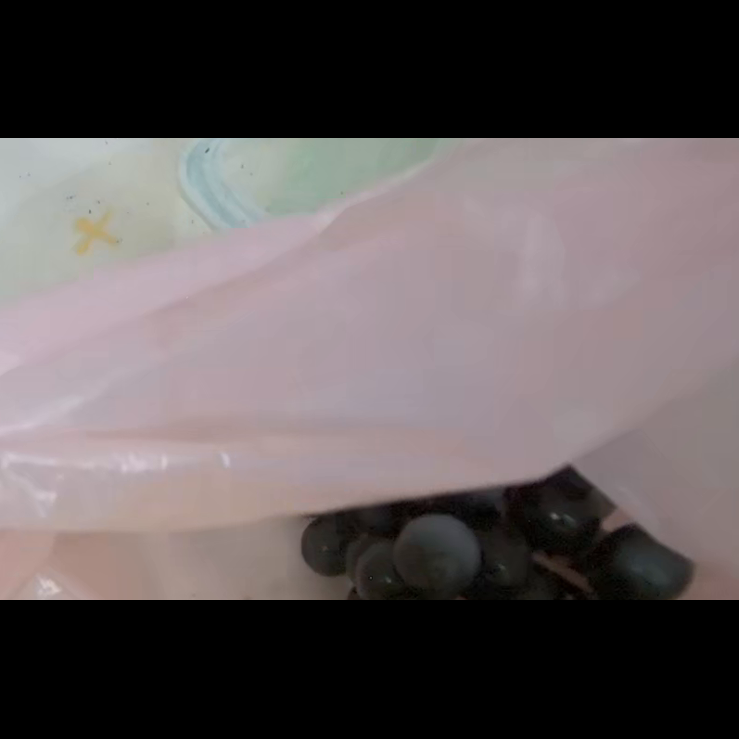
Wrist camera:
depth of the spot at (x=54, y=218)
26.1 centimeters.
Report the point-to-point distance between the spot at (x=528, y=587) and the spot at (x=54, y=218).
22.8 centimeters.
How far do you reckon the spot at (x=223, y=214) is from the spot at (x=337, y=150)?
5.1 centimeters.
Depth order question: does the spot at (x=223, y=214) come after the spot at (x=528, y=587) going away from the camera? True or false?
True.
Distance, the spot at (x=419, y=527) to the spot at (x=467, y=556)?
1.2 centimeters.
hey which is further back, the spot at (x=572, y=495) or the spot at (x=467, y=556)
The spot at (x=572, y=495).
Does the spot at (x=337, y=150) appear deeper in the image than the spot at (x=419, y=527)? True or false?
True.
